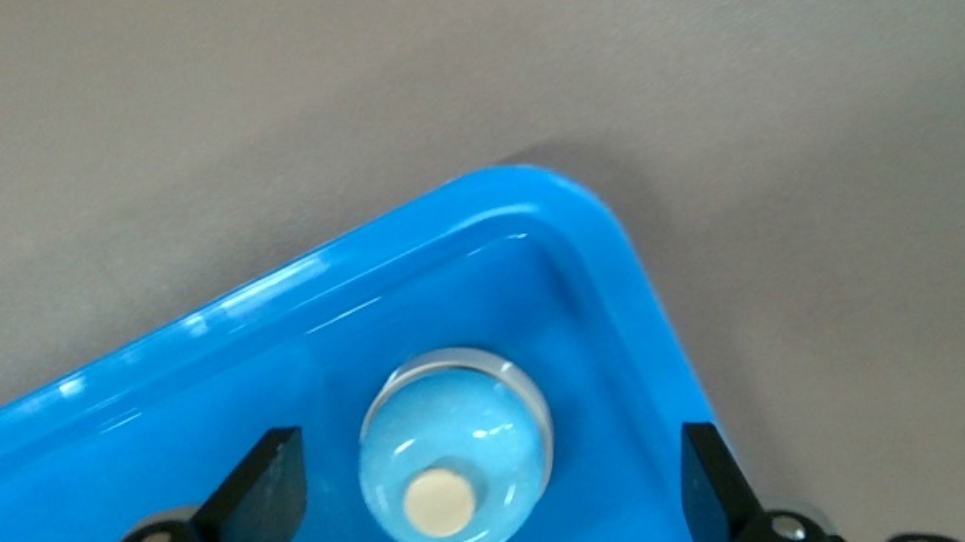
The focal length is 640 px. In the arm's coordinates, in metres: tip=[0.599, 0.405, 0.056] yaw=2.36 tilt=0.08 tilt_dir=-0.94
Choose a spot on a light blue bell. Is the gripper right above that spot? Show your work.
Light blue bell: at (456, 454)
Spot straight below the gripper: (512, 367)
Gap right in the picture ≈ -0.014 m
Gap up in the picture ≈ -0.017 m
Picture right, in the arm's axes = (cos(yaw), sin(yaw)) = (cos(2.36), sin(2.36)) = (-0.710, 0.704)
Picture up, in the arm's axes = (-sin(yaw), cos(yaw)) = (-0.704, -0.710)
Move = gap right × picture right + gap up × picture up = -0.014 × (-0.710, 0.704) + (-0.017) × (-0.704, -0.710) = (0.022, 0.002) m
Target = tip + move = (0.599, 0.405) + (0.022, 0.002) = (0.621, 0.407) m
Distance to move = √(0.022² + 0.002²) = 0.022 m
Lined up (within 0.02 m)? 0.022 ≥ 0.02, so no
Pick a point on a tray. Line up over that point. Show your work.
Tray: at (251, 333)
Spot straight below the gripper: (512, 367)
Gap right in the picture ≈ -0.077 m
Gap up in the picture ≈ 0.018 m
Picture right, in the arm's axes = (cos(yaw), sin(yaw)) = (cos(2.36), sin(2.36)) = (-0.710, 0.704)
Picture up, in the arm's axes = (-sin(yaw), cos(yaw)) = (-0.704, -0.710)
Move = gap right × picture right + gap up × picture up = -0.077 × (-0.710, 0.704) + 0.018 × (-0.704, -0.710) = (0.042, -0.067) m
Target = tip + move = (0.599, 0.405) + (0.042, -0.067) = (0.641, 0.338) m
Distance to move = √(0.042² + (-0.067)²) = 0.079 m
Lined up already (within 0.02 m)? 0.079 ≥ 0.02, so no
